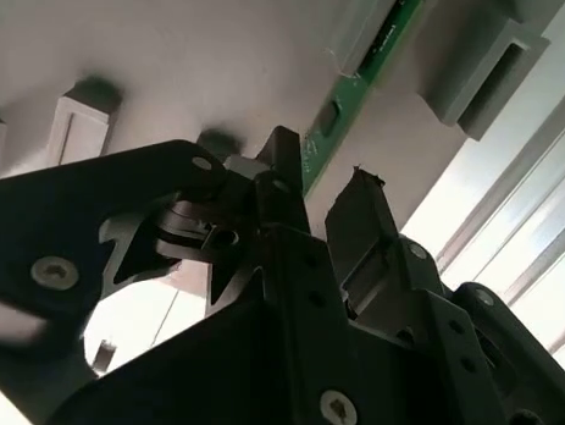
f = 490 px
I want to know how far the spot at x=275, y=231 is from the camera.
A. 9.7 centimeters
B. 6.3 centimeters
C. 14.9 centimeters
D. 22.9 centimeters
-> A.
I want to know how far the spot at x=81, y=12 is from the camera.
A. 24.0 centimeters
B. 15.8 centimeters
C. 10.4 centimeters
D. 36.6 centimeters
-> B.
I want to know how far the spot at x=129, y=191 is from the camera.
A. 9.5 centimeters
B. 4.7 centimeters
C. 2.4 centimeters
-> A.
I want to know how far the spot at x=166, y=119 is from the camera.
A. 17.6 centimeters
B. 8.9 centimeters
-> A.
